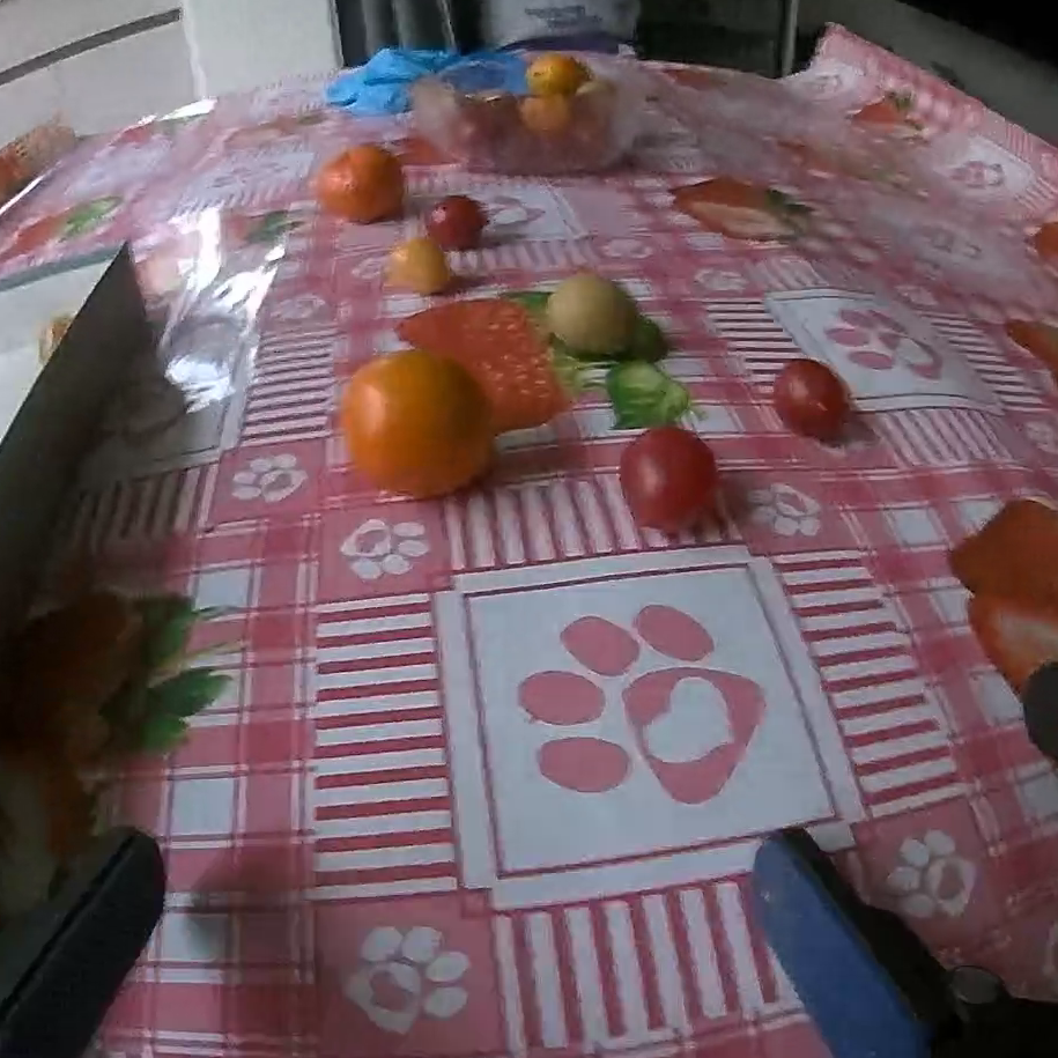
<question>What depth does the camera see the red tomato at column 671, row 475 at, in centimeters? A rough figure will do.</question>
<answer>15 cm</answer>
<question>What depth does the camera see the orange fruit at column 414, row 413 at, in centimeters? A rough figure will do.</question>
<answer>15 cm</answer>
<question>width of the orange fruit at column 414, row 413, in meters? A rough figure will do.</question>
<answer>0.03 m</answer>
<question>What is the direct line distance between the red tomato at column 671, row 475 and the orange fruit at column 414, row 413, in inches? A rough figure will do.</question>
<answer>2 in</answer>
